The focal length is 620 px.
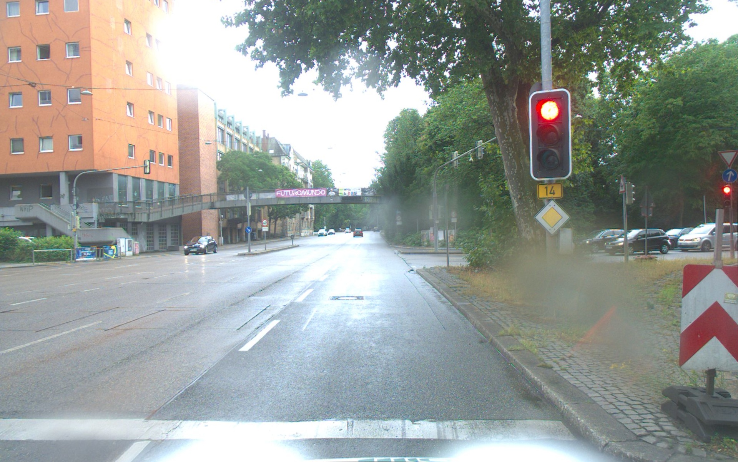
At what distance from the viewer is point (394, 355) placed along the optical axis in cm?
784

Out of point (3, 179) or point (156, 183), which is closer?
point (3, 179)

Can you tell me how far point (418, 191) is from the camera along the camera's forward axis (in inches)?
2390

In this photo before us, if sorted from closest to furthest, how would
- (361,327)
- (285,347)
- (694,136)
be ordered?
(285,347), (361,327), (694,136)

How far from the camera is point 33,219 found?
53078 millimetres

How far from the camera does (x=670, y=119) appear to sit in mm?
56528

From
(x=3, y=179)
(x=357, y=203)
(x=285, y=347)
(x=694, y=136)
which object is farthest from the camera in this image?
(x=357, y=203)

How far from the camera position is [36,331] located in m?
10.1

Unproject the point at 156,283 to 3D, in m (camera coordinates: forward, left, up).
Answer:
(20.17, 7.10, -1.72)

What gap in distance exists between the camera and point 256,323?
10.5 metres

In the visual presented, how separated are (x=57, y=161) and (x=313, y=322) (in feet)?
175

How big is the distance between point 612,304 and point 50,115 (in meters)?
56.6

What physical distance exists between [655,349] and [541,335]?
5.89ft

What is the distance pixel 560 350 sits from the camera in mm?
7450

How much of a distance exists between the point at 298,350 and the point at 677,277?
43.0ft

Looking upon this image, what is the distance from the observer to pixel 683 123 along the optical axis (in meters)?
55.7

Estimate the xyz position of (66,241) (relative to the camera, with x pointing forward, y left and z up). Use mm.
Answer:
(46554, 23150, -1057)

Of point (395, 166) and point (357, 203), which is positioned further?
point (357, 203)

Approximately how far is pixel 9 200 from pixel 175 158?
693 inches

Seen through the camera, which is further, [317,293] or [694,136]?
[694,136]

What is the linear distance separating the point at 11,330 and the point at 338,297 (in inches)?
271

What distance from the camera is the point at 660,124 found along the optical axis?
57.8m

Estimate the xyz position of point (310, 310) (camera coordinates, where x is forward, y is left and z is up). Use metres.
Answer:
(12.46, 1.30, -1.58)
